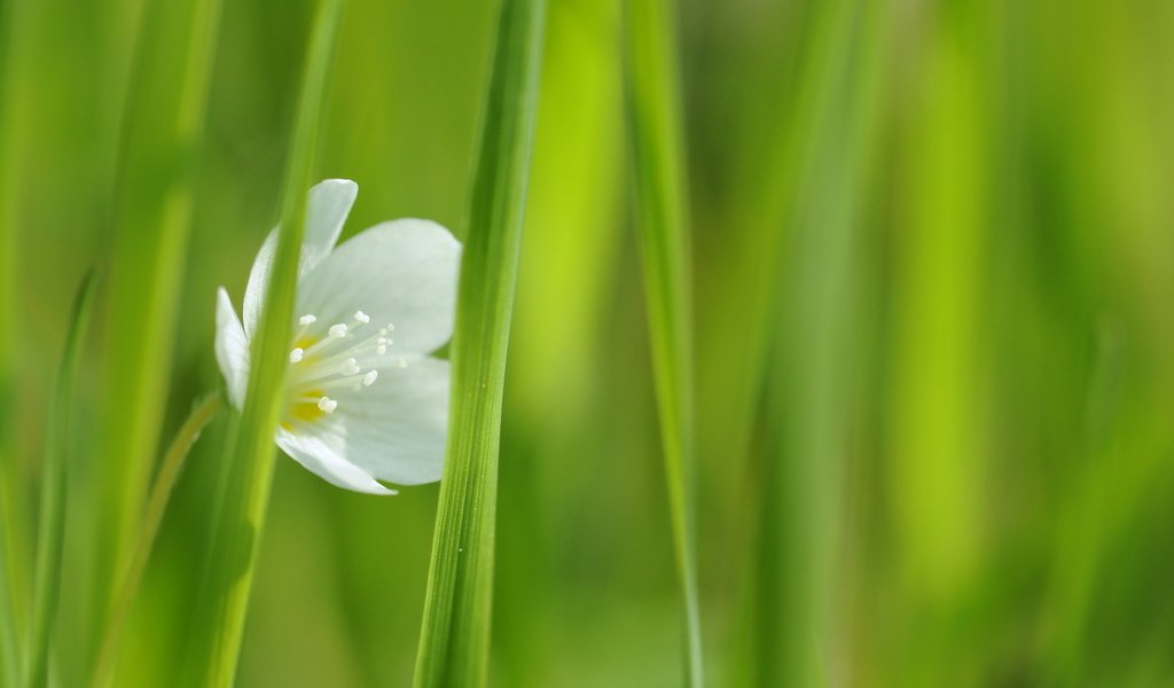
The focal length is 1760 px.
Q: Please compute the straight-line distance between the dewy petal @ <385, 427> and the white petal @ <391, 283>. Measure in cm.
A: 0.9 centimeters
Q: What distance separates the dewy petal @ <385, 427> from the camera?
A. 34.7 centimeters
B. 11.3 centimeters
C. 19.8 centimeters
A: B
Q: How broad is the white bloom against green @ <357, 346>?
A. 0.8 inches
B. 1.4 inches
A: A
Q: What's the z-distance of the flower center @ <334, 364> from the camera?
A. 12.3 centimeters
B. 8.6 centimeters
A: A
